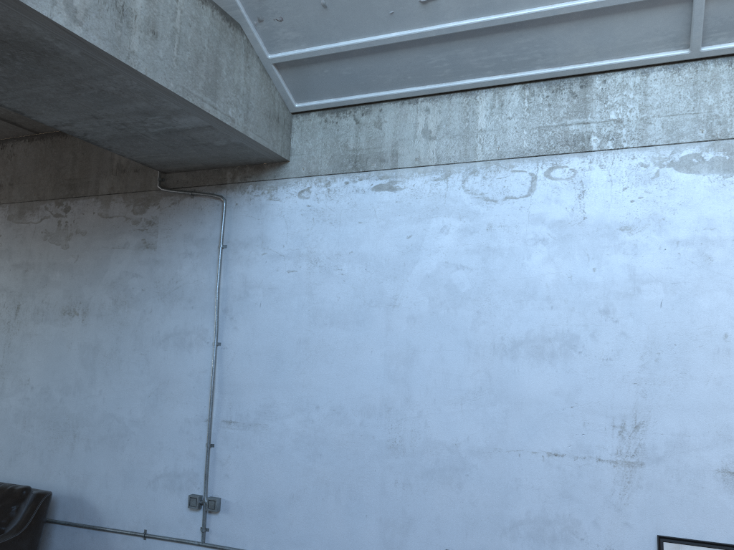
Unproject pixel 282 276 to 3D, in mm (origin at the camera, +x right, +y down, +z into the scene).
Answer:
(-583, 7, 4363)

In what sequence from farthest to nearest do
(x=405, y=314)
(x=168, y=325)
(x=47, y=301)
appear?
(x=47, y=301)
(x=168, y=325)
(x=405, y=314)

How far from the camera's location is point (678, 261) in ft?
11.2

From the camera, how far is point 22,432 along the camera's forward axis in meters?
5.10

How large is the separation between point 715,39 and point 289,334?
304 cm

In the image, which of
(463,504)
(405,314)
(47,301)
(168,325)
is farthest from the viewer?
(47,301)

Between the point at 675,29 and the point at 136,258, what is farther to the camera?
the point at 136,258

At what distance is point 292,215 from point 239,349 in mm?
1002

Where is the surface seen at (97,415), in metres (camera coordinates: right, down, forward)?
(-2.05, 1.06, 4.83)

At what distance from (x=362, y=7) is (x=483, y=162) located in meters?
1.16

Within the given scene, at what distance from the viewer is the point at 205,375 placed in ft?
14.8

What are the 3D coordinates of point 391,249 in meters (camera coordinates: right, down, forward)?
(0.15, -0.16, 4.08)

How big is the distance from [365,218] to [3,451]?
11.8ft

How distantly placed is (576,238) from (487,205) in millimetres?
561

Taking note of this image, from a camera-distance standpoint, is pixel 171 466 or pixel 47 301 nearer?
pixel 171 466

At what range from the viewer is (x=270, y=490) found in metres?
4.18

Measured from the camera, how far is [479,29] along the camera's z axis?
365 cm

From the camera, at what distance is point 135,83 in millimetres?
3241

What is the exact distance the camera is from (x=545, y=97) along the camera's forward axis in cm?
382

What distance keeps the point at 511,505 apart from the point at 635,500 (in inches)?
25.8

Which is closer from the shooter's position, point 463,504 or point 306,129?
point 463,504

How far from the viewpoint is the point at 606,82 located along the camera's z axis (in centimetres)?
370

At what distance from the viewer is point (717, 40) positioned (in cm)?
342
